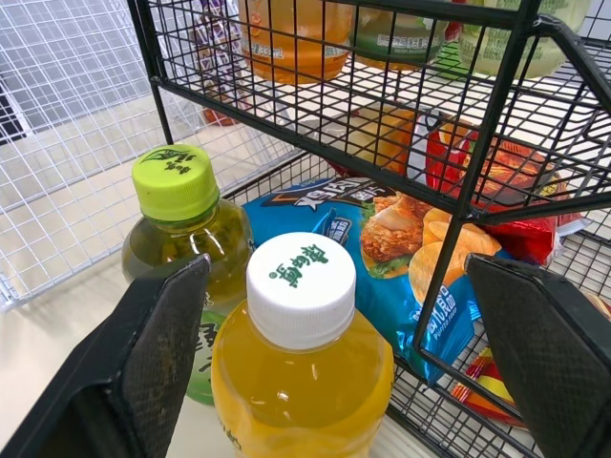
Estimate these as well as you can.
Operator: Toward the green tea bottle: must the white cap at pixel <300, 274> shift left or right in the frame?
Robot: left
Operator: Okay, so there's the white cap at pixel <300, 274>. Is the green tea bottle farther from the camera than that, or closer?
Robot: farther
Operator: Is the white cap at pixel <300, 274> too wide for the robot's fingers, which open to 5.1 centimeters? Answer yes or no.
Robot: no
